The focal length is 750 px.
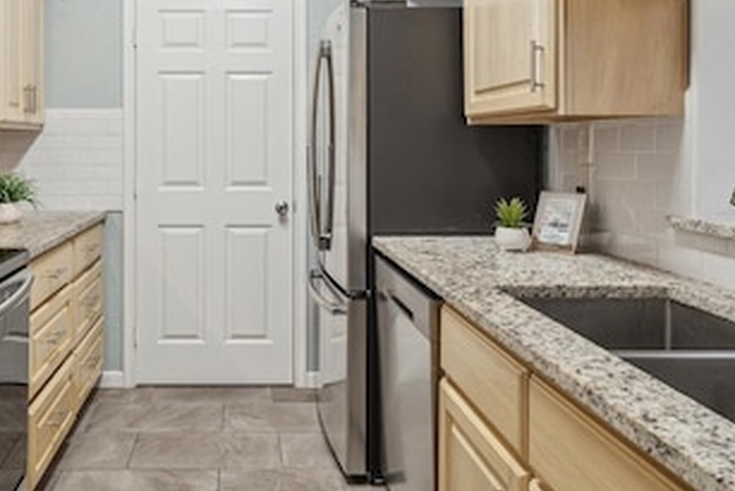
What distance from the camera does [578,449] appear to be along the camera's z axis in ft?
4.16

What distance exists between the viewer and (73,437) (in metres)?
3.14

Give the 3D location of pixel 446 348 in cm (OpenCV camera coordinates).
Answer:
(18, 24, 196)

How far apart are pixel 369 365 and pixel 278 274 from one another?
125 cm

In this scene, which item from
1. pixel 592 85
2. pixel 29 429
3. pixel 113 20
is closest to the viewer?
pixel 592 85

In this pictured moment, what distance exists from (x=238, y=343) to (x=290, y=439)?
0.80 metres

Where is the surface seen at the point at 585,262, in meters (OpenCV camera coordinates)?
(0.58, 0.03, 2.25)

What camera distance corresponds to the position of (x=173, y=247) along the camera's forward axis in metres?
3.81

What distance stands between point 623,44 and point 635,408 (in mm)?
1187

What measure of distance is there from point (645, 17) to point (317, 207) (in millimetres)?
1603

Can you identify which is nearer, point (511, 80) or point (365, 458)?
point (511, 80)

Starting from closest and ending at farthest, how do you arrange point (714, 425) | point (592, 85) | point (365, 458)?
point (714, 425) < point (592, 85) < point (365, 458)

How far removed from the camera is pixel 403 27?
263 centimetres

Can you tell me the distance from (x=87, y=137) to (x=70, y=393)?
1326 mm

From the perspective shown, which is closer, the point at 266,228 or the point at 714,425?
the point at 714,425

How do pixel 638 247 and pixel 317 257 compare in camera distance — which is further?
pixel 317 257

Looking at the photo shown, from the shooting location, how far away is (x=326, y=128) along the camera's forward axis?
3044 millimetres

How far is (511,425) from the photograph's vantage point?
1.54 m

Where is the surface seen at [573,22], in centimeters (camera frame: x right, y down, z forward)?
(50, -56, 193)

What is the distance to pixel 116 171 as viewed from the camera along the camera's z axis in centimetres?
368

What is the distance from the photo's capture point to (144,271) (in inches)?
150

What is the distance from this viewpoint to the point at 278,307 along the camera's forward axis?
12.9ft

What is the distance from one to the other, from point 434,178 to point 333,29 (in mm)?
724
